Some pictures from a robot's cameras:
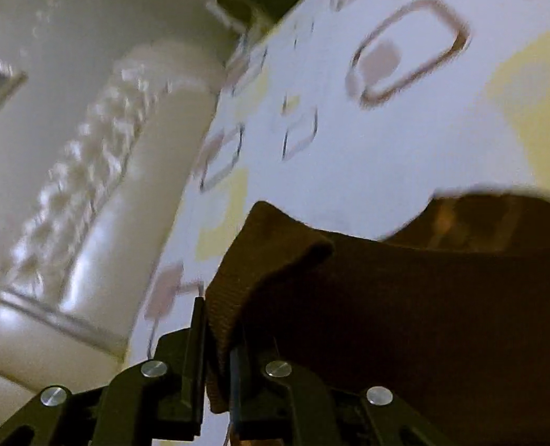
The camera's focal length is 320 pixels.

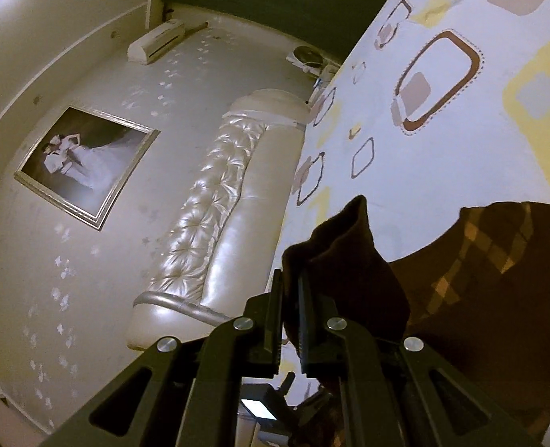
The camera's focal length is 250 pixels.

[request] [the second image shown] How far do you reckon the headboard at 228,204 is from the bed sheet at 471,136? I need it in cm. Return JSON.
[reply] {"answer_cm": 114.7}
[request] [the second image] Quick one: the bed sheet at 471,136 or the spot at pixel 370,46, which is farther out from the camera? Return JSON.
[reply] {"answer": "spot at pixel 370,46"}
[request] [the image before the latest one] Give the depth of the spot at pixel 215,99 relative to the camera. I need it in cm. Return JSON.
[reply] {"answer_cm": 149.1}
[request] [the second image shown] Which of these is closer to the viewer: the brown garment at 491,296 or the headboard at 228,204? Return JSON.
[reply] {"answer": "brown garment"}
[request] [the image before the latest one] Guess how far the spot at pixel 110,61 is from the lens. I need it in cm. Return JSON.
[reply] {"answer_cm": 157.5}
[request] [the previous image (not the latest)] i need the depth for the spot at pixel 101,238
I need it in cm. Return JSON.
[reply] {"answer_cm": 99.1}
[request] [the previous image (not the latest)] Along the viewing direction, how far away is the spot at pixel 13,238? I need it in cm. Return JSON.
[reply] {"answer_cm": 86.9}
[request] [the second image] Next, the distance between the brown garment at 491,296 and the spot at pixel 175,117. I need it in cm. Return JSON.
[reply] {"answer_cm": 206.2}
